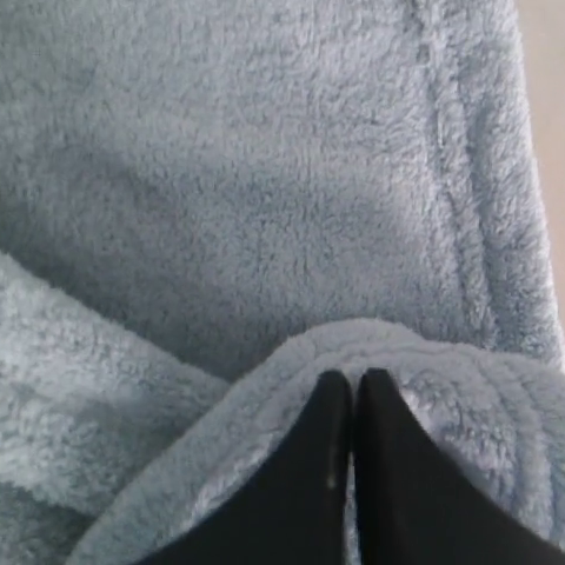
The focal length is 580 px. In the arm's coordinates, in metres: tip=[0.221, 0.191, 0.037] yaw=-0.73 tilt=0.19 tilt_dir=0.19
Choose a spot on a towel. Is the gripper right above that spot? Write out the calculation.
Towel: at (226, 181)
Where the gripper would land: (339, 345)
Error right in the image ≈ -0.029 m
Error up in the image ≈ 0.045 m
Image right, in the arm's axes = (cos(yaw), sin(yaw)) = (cos(-0.73), sin(-0.73)) = (0.745, -0.667)
Image up, in the arm's axes = (-sin(yaw), cos(yaw)) = (0.667, 0.745)
Move = error right × image right + error up × image up = -0.029 × (0.745, -0.667) + 0.045 × (0.667, 0.745) = (0.008, 0.053) m
New position = tip + move = (0.221, 0.191) + (0.008, 0.053) = (0.229, 0.244) m
Length of the move = √(0.008² + 0.053²) = 0.054 m
Lined up (within 0.02 m)? 0.054 ≥ 0.02, so no
